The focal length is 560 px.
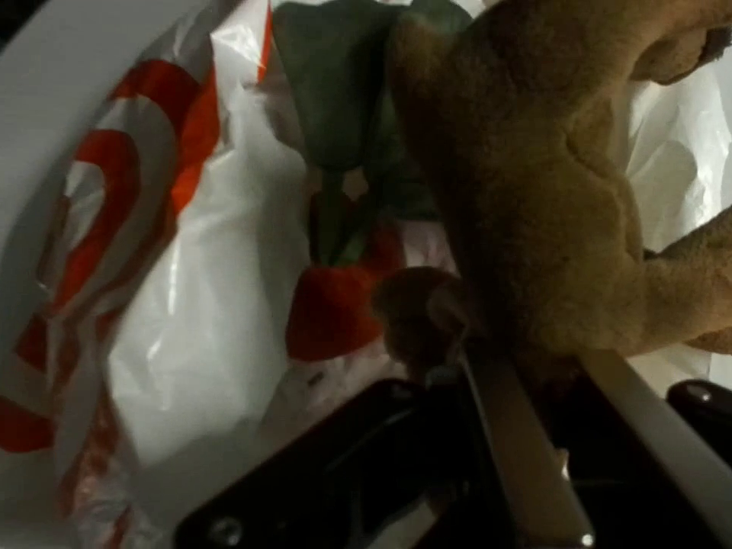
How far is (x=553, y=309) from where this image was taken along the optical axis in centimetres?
11.7

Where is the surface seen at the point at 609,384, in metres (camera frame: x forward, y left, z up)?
(0.107, -0.048, -0.022)

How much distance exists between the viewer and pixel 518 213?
0.385 ft

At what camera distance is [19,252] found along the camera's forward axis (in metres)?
0.456

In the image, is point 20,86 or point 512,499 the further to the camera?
point 20,86

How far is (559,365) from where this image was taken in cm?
11.8

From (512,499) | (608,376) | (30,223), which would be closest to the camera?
(512,499)

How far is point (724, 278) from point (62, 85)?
51.1cm

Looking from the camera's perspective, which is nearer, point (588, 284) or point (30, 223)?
point (588, 284)

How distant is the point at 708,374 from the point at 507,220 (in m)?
0.159

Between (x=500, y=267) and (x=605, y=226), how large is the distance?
0.023 meters

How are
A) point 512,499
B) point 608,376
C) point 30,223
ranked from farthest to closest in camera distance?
point 30,223, point 608,376, point 512,499

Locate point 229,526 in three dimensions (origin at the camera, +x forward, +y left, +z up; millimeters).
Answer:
(82, 20, -36)

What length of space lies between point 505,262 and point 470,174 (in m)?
0.021

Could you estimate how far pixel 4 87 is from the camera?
512 mm

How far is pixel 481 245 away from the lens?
0.122 metres

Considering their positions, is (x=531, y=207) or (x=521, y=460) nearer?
(x=521, y=460)

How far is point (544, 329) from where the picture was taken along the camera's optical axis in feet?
0.386

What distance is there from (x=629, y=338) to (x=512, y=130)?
0.052 meters

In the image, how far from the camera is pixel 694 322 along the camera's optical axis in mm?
118

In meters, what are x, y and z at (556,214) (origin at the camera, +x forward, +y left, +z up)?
(0.115, -0.040, 0.013)

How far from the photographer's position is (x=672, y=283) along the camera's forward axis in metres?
0.118
